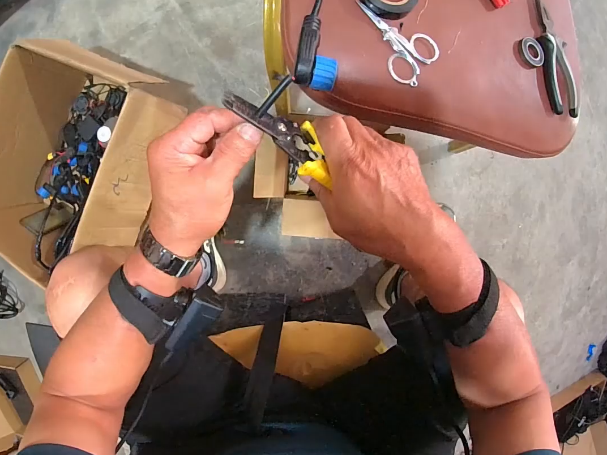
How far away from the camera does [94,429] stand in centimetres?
23.4

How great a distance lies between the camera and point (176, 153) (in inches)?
9.25

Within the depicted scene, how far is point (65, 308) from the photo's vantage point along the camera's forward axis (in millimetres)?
301

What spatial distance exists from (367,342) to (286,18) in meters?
0.460

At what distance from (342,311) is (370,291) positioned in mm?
114

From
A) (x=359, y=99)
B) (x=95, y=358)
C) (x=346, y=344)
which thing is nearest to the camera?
(x=95, y=358)

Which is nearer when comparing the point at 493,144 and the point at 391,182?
the point at 391,182

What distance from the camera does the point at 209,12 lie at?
68.8cm

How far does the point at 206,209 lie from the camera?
24.4cm

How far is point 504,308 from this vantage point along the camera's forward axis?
268 mm

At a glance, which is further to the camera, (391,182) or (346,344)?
(346,344)

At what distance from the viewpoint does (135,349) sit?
28.0 cm

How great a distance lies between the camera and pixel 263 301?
0.757 meters

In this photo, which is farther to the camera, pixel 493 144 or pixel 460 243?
pixel 493 144

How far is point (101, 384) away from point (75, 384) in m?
0.029

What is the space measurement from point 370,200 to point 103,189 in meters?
0.425

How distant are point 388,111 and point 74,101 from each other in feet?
2.500

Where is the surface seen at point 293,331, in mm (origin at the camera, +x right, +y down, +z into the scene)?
(-12, 166, 541)

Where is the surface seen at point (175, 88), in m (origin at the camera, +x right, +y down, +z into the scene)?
(-0.275, -0.315, 0.697)

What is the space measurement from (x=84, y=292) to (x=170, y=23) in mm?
681

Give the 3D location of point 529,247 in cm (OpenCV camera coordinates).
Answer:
(64.0, 5.7, 82.0)

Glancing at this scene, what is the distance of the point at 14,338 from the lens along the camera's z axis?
0.842 meters

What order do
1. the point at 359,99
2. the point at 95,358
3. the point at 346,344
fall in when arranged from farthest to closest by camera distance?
the point at 346,344 → the point at 359,99 → the point at 95,358
